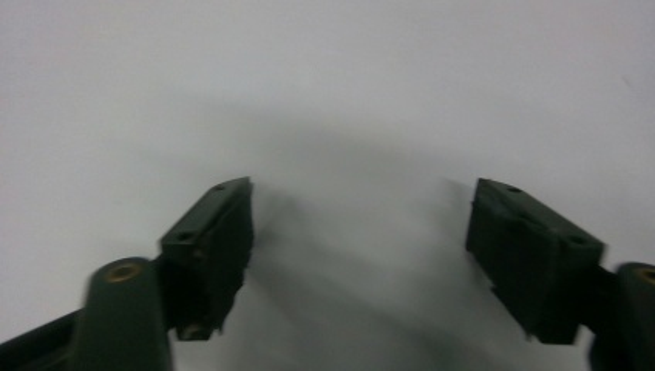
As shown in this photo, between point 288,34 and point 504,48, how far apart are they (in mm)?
94

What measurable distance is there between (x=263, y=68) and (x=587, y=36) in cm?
14.3

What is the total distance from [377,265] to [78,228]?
0.325 ft

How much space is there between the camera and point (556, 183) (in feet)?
0.387

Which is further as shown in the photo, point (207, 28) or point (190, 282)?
point (207, 28)

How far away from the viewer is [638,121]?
5.09 inches

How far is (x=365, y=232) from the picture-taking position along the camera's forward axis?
0.360ft

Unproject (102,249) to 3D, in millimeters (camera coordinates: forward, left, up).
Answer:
(107, 72, -21)

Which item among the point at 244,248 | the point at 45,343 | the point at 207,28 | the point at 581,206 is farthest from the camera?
the point at 207,28

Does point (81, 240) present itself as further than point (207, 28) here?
No

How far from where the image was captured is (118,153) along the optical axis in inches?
4.77

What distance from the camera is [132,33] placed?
0.475 feet

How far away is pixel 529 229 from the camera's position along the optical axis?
0.225 ft

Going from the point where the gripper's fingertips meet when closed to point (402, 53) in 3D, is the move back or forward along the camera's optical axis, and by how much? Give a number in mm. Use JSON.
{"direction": "forward", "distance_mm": 30}

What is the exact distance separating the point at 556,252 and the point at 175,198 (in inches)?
4.27

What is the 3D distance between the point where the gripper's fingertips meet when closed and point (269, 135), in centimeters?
4.1

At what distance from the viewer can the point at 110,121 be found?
126mm

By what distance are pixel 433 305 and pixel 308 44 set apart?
11.3cm

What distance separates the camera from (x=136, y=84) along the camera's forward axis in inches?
5.26

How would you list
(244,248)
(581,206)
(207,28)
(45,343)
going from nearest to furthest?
(45,343), (244,248), (581,206), (207,28)

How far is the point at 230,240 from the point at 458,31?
0.439 ft

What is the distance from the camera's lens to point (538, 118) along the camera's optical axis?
5.09 inches

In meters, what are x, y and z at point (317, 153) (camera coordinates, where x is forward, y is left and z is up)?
(0.122, 0.003, 0.011)

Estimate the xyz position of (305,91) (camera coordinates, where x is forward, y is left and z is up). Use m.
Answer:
(0.133, 0.009, 0.037)

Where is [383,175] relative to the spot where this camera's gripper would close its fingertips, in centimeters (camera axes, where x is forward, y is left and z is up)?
(0.6, -1.1, 1.0)

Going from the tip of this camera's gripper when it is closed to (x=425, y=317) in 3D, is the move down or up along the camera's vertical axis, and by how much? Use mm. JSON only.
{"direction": "down", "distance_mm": 33}

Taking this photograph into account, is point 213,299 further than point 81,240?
No
